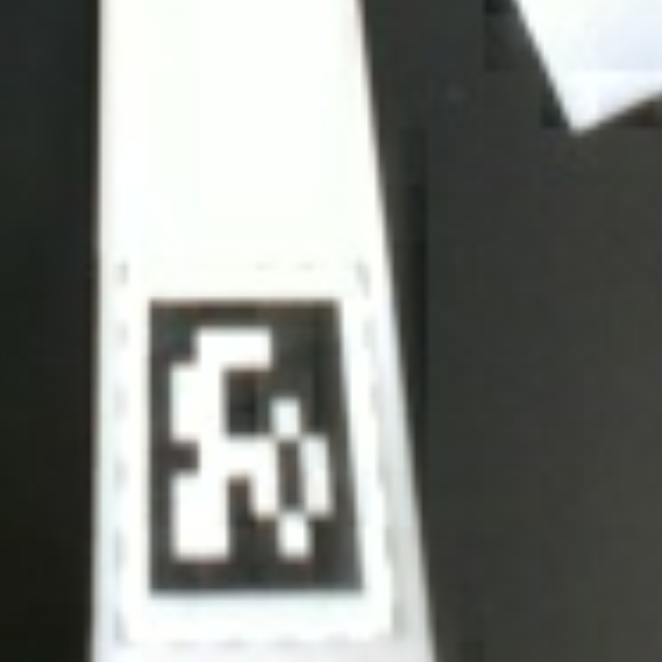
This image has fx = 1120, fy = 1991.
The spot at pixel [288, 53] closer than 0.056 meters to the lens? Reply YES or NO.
NO.
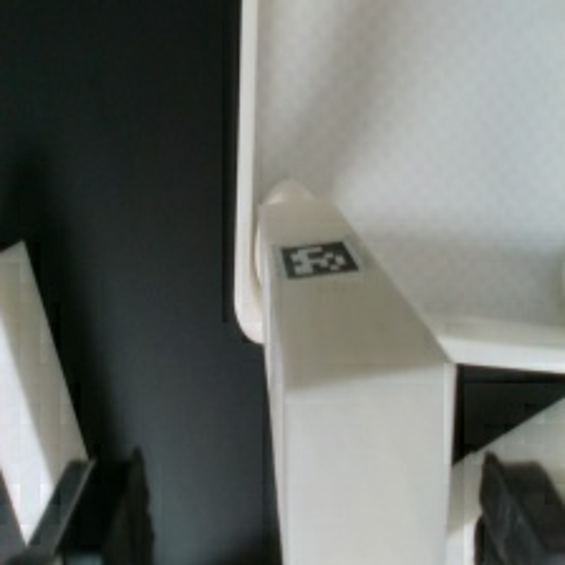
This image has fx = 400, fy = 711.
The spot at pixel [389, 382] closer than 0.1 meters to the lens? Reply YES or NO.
YES.
